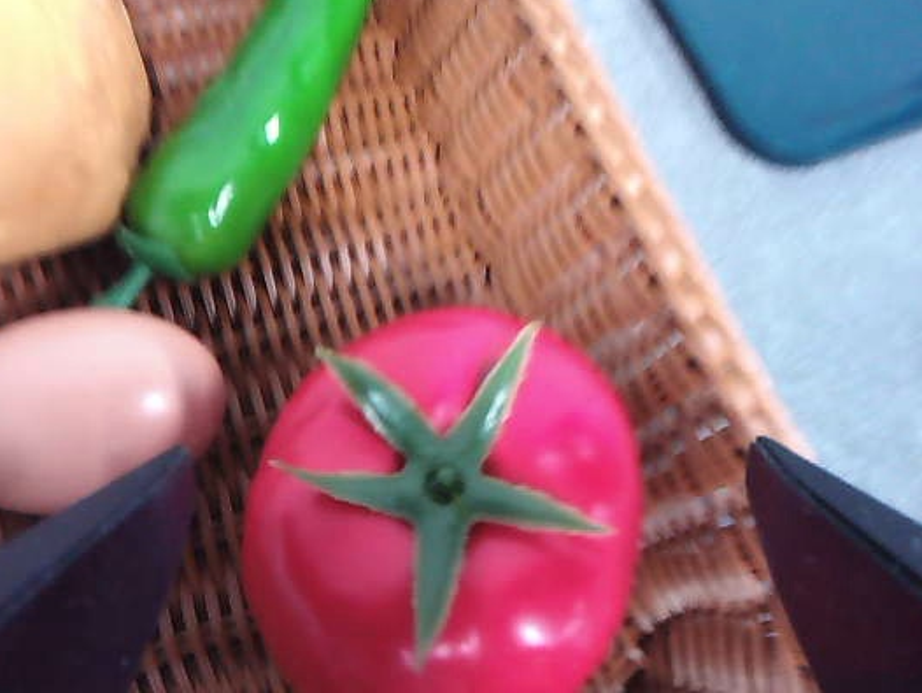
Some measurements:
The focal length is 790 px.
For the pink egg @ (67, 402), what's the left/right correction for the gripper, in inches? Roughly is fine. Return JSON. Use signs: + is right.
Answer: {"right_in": -3}
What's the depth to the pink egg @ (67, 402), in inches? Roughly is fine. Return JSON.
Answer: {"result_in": 6}
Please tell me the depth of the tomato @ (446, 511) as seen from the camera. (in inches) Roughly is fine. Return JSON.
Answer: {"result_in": 5}
